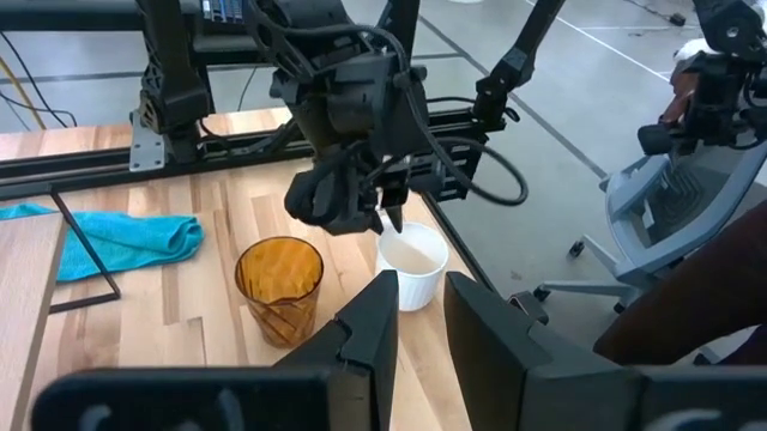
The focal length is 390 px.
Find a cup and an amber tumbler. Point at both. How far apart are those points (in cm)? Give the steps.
Cup: pixel (414, 253), depth ≈ 51.8 cm
Amber tumbler: pixel (278, 271), depth ≈ 46.0 cm
Offset across the image ≈ 16.5 cm
Depth offset = 51.8 - 46.0 = 5.8 cm
Straight-line distance = √(offset across the image² + depth offset²) = √(16.5² + 5.8²) = 17.5 cm
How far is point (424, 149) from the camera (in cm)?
33.6
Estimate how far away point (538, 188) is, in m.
2.08
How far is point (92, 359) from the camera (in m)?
0.42
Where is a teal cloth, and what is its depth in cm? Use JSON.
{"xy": [137, 243], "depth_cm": 51.4}
